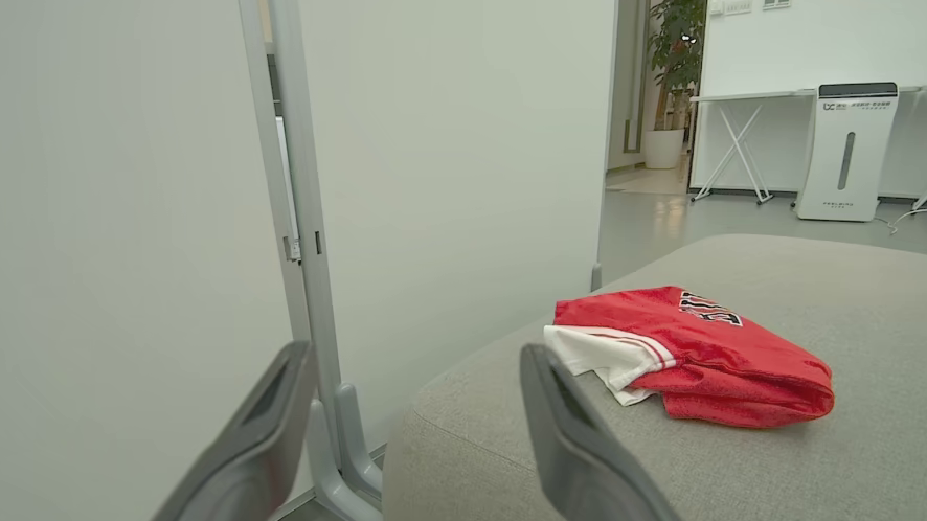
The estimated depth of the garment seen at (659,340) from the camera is 51.3 cm.
